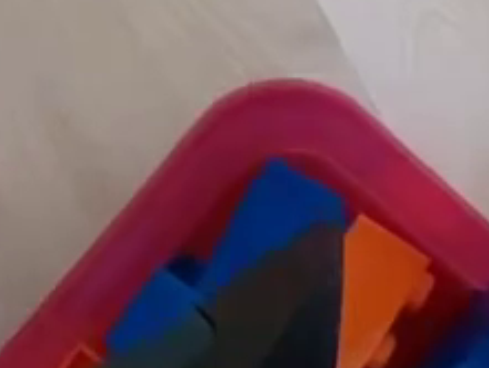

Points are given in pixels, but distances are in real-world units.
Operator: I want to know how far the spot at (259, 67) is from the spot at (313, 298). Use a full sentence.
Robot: The spot at (259, 67) and the spot at (313, 298) sit about 4.4in from each other.
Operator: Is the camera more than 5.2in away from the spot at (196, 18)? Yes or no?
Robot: yes
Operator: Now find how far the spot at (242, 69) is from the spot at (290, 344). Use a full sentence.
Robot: The vector from the spot at (290, 344) to the spot at (242, 69) has a length of 4.7in.
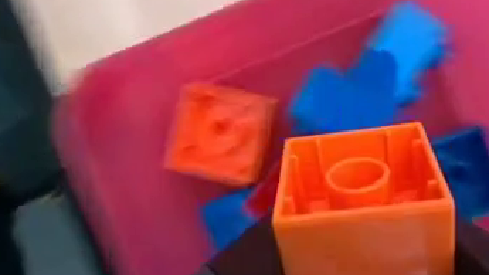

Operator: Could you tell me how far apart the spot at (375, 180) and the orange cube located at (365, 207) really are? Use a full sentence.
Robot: Going straight from the spot at (375, 180) to the orange cube located at (365, 207) covers 0.7in.
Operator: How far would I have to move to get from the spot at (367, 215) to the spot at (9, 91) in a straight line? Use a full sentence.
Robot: Measured point to point, the spot at (367, 215) and the spot at (9, 91) are 7.4in apart.
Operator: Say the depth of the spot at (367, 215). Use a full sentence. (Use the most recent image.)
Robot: The spot at (367, 215) is at a depth of 2.9in.
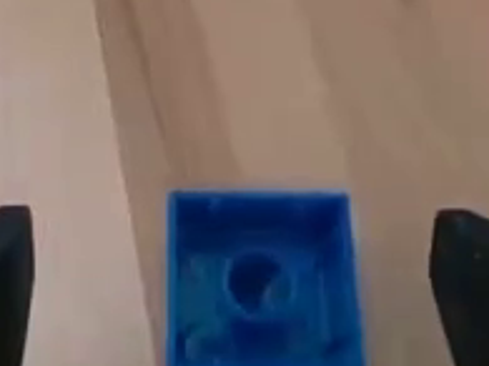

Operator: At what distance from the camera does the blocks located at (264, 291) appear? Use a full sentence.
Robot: The blocks located at (264, 291) have a depth from the camera of 5.7in.
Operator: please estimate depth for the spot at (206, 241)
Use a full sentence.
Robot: Relative to the camera, the spot at (206, 241) sits at a depth of 5.8in.
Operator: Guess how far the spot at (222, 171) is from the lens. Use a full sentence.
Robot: The range from the camera to the spot at (222, 171) is 6.8in.
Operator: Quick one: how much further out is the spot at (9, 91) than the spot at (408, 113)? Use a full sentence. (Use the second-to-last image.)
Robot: The extra depth of the spot at (9, 91) over the spot at (408, 113) is 1.7in.
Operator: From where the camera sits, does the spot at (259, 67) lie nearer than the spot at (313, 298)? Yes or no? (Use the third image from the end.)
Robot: no
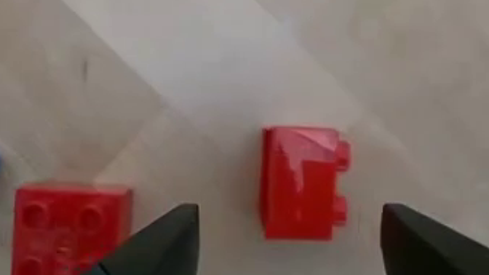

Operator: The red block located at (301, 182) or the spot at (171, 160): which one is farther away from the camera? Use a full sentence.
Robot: Of the two, the red block located at (301, 182) and the spot at (171, 160), the farther is the spot at (171, 160).
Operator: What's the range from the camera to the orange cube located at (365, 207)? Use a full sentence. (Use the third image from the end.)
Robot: Seen from the camera, the orange cube located at (365, 207) lies at a depth of 3.0in.
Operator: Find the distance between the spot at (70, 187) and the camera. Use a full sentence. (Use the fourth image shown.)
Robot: From the lens, the spot at (70, 187) is about 6.0in away.
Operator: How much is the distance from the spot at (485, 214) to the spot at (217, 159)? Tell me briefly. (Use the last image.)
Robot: Straight-line distance, the spot at (485, 214) to the spot at (217, 159): 3.7in.
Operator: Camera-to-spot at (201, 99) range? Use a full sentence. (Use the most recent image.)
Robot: The distance between the lens and the spot at (201, 99) is 6.3in.
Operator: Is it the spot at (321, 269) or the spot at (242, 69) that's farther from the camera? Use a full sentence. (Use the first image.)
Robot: Checking the spot at (321, 269) against the spot at (242, 69), the farther from the camera turns out to be the spot at (242, 69).
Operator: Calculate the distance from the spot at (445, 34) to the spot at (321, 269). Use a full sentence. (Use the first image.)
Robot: The vector from the spot at (445, 34) to the spot at (321, 269) has a length of 4.6in.
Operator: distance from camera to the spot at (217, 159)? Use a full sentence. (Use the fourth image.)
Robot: Measured from the camera, the spot at (217, 159) is 6.3in away.
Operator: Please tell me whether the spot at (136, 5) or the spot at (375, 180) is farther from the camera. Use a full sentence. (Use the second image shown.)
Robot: Of the spot at (136, 5) and the spot at (375, 180), the one sitting further away is the spot at (136, 5).
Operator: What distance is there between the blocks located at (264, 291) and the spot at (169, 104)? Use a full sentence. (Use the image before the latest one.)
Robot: The 3D distance between the blocks located at (264, 291) and the spot at (169, 104) comes to 2.1in.
